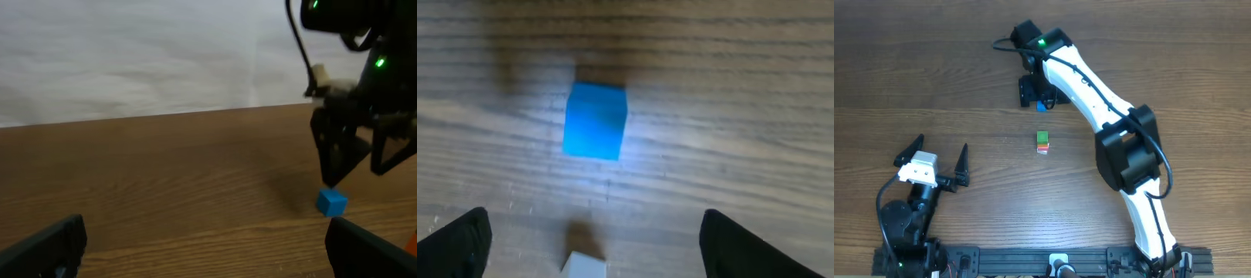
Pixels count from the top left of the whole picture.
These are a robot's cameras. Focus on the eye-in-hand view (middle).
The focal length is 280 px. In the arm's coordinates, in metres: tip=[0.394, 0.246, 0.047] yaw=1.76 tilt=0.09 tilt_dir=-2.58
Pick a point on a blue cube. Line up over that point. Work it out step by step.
Blue cube: at (596, 120)
Going straight down, the gripper lands at: (602, 145)
Gap right in the image ≈ -0.002 m
Gap up in the image ≈ 0.025 m
Image right, in the arm's axes = (cos(yaw), sin(yaw)) = (cos(1.76), sin(1.76)) = (-0.188, 0.982)
Image up, in the arm's axes = (-sin(yaw), cos(yaw)) = (-0.982, -0.188)
Move = gap right * image right + gap up * image up = -0.002 * (-0.188, 0.982) + 0.025 * (-0.982, -0.188) = (-0.024, -0.007) m
Goal = tip + move = (0.394, 0.246) + (-0.024, -0.007) = (0.370, 0.239) m
Distance to move = sqrt((-0.024)^2 + (-0.007)^2) = 0.025 m
Lined up before the move (within 0.02 m)? 0.025 >= 0.02, so no
